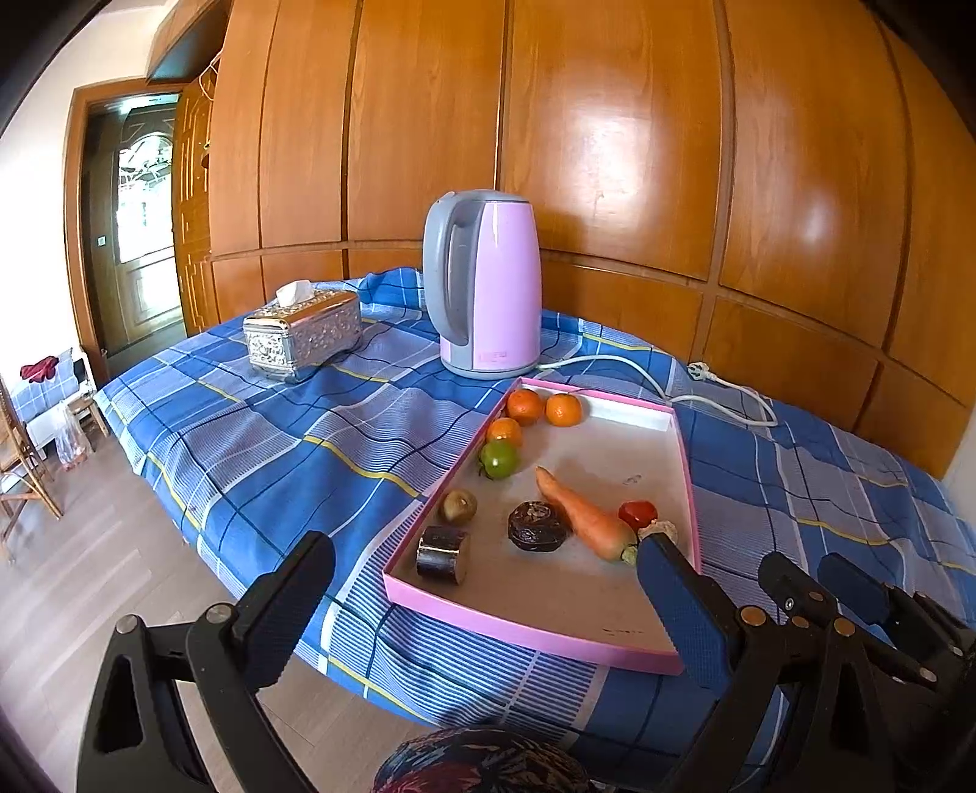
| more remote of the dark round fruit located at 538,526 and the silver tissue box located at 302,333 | The silver tissue box |
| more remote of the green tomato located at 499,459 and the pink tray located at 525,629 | The green tomato |
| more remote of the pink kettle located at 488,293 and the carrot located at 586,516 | The pink kettle |
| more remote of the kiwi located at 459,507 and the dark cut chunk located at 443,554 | The kiwi |
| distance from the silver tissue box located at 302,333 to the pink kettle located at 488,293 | 26.6 cm |
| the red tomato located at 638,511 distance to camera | 26.0 cm |
